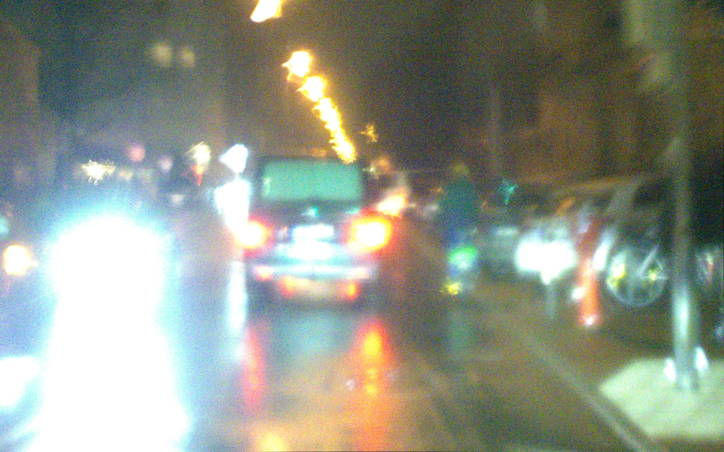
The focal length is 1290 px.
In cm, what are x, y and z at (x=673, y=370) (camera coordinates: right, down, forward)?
(230, 109, 947)

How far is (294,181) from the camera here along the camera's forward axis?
16.6m

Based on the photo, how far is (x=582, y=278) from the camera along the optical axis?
13088 millimetres

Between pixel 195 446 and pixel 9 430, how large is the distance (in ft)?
4.21

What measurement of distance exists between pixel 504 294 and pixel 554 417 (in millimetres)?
8373

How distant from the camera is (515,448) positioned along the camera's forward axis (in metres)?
7.28

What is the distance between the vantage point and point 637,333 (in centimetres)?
1172

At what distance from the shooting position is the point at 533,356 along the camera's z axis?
1068 cm

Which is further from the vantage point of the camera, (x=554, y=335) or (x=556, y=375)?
(x=554, y=335)

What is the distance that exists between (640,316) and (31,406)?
23.8ft

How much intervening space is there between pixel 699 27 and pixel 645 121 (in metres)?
29.5

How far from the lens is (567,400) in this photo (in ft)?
28.4

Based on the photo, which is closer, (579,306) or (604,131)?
(579,306)

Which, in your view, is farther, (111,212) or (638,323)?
(111,212)

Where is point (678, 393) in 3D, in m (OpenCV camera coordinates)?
(2.16, 1.15, 8.74)

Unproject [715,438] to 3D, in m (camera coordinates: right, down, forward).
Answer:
(2.06, 1.25, 7.48)

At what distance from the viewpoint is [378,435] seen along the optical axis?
7.49 m

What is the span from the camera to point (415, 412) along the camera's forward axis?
26.8 ft

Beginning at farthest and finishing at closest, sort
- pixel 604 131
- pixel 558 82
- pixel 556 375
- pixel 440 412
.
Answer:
pixel 558 82 → pixel 604 131 → pixel 556 375 → pixel 440 412

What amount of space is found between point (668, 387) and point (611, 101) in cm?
3369

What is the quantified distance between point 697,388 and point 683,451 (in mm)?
1592

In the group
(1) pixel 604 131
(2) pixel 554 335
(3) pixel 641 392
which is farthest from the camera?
(1) pixel 604 131

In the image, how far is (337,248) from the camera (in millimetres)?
16536
